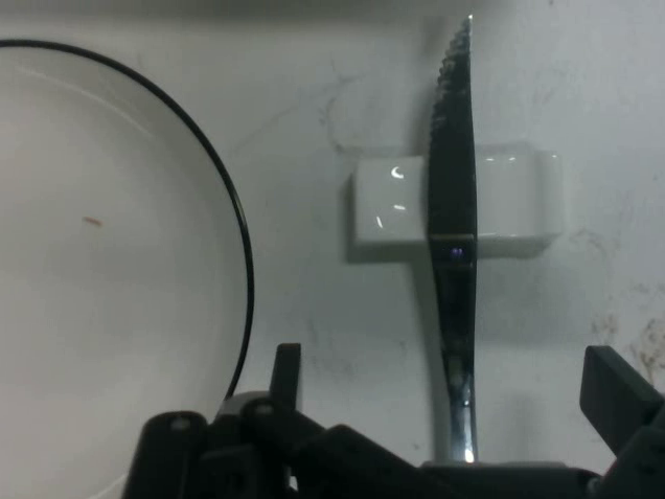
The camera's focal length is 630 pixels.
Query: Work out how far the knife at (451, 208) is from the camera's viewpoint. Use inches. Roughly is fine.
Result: Around 8 inches.
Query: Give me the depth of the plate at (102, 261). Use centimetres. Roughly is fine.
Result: Around 24 centimetres.
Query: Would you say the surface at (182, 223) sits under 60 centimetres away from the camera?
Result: Yep.
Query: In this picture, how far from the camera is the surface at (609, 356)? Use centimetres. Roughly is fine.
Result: Around 16 centimetres.
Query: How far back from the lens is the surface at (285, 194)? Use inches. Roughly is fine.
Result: Around 9 inches.
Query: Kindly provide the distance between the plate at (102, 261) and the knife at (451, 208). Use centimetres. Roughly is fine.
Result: Around 13 centimetres.
